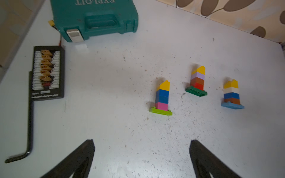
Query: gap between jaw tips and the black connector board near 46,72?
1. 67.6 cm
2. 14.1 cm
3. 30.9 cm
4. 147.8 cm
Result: 3
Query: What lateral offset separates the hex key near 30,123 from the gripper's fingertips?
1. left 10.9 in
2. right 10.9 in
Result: 1
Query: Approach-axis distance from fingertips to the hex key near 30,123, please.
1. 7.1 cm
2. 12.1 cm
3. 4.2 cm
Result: 2
